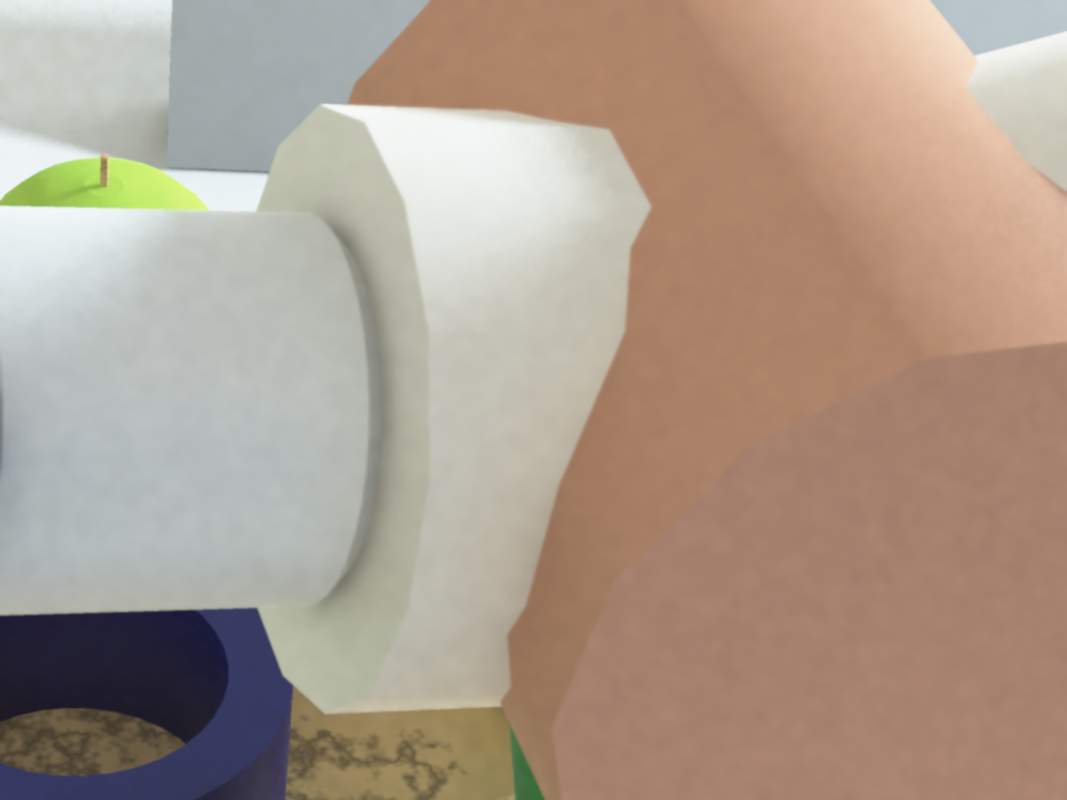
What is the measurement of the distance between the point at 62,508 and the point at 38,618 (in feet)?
1.453

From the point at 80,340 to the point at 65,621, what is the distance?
17.67 inches

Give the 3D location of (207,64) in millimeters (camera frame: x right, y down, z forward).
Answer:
(-228, -235, 2268)

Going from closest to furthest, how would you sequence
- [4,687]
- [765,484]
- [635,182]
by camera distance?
[765,484] → [635,182] → [4,687]

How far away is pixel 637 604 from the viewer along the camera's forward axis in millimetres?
404

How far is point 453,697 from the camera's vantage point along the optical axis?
0.442 metres

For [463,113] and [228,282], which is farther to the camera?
[463,113]

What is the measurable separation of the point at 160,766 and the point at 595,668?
38.9 cm

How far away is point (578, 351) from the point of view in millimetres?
417

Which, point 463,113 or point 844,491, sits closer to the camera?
point 844,491

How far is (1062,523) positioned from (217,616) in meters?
0.436

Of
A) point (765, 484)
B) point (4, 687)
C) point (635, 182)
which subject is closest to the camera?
point (765, 484)

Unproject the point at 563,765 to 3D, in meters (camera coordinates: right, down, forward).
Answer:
(0.004, 0.047, 0.418)

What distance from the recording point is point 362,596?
1.417 feet

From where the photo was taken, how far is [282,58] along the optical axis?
2.270 m

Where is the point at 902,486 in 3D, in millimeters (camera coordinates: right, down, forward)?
(46, 11, 407)

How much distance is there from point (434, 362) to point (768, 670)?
60 millimetres

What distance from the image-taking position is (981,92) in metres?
0.459

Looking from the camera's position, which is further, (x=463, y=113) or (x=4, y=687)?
(x=4, y=687)

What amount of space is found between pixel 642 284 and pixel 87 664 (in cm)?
46.2

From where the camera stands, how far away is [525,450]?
1.357ft

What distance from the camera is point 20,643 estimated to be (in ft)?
2.773

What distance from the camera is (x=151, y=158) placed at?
2331 mm
